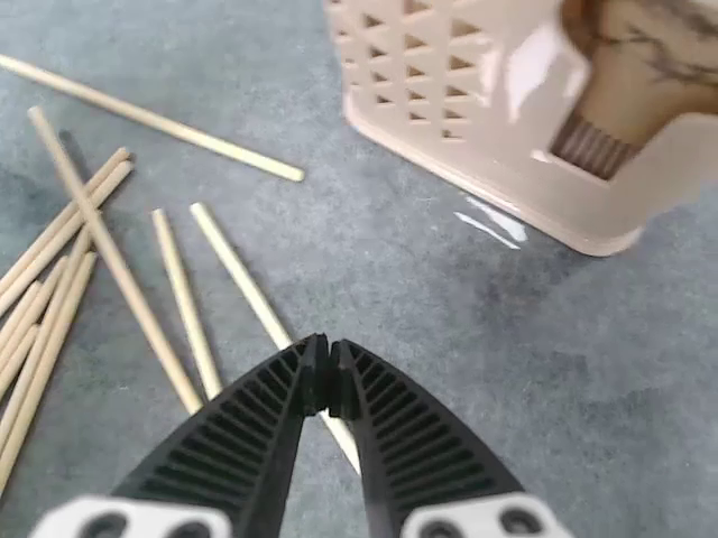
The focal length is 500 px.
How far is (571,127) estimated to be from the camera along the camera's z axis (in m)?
0.159

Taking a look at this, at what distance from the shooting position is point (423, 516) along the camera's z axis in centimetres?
7.4

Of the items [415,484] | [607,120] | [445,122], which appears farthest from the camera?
[445,122]

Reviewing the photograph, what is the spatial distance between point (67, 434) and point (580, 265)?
0.781 ft

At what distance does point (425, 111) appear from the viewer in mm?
191

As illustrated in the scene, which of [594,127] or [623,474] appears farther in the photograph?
[623,474]

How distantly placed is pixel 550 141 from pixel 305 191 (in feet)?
0.391

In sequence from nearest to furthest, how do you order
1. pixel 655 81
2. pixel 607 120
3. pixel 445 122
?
1. pixel 655 81
2. pixel 607 120
3. pixel 445 122

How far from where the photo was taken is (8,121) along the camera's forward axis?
269 mm

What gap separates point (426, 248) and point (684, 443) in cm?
12.9

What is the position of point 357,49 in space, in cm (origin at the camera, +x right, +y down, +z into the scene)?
(-0.4, -7.8, 17.9)

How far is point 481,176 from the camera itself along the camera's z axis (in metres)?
0.216

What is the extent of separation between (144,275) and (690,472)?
248mm

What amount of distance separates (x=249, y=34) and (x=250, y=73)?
24 millimetres

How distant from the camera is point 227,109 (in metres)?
0.257

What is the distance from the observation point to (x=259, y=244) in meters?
0.238

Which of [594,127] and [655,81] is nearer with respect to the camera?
[655,81]

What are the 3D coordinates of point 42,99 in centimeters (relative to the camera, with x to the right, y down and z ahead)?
(-17.5, -9.1, 27.0)

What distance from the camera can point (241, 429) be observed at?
94mm

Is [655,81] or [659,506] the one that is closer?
[655,81]

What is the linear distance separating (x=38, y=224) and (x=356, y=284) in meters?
0.162

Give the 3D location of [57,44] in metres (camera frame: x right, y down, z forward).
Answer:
(-0.172, -0.124, 0.278)

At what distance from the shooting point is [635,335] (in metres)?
0.212
